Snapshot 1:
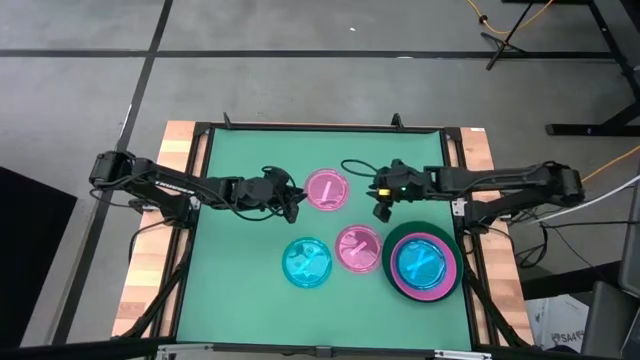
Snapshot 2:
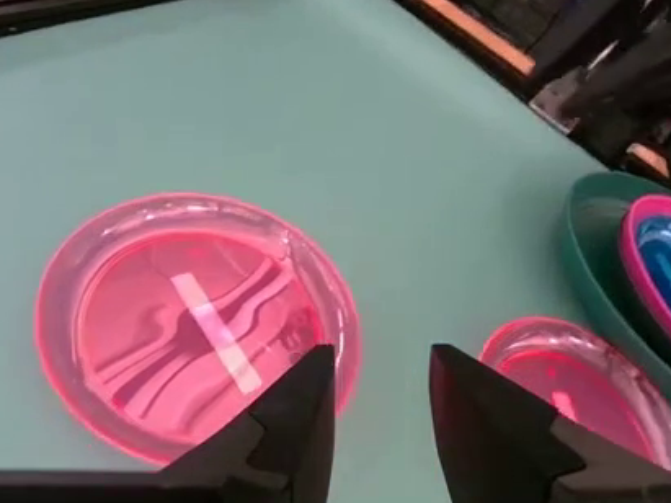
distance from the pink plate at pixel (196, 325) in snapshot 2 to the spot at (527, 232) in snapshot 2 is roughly 0.270 meters
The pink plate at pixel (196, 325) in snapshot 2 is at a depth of 0.258 meters.
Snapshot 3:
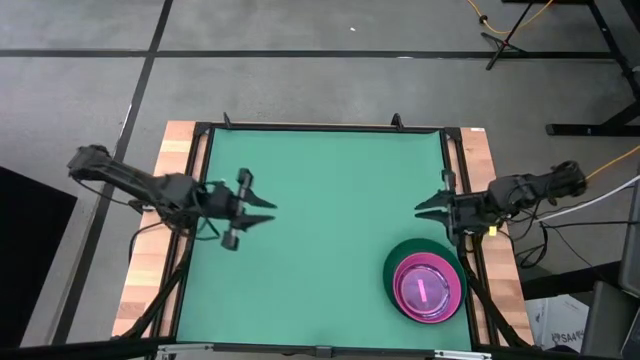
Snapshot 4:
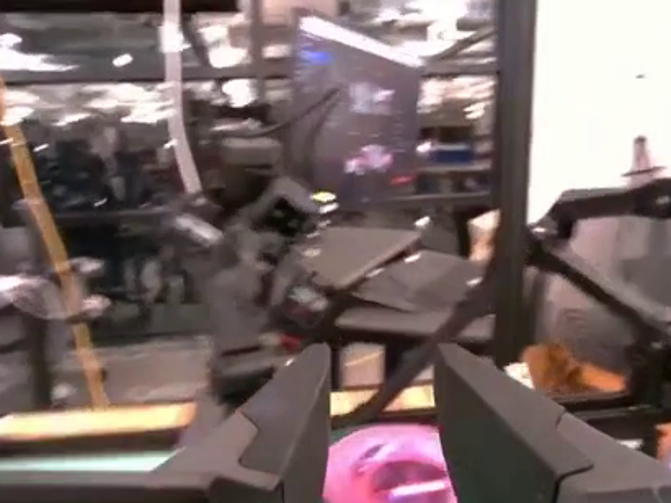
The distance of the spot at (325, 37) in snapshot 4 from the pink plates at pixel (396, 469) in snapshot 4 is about 0.713 meters.
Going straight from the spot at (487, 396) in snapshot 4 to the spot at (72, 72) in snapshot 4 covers 3.275 meters.
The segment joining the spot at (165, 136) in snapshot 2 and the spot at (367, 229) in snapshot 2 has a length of 0.142 meters.
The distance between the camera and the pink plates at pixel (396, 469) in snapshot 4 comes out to 0.594 meters.
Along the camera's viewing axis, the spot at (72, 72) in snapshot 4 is 2.854 meters out.
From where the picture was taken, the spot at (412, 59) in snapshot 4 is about 1.219 meters away.
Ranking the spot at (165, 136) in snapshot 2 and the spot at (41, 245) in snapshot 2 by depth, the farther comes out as the spot at (165, 136) in snapshot 2.
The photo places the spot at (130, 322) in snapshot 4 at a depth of 3.173 meters.
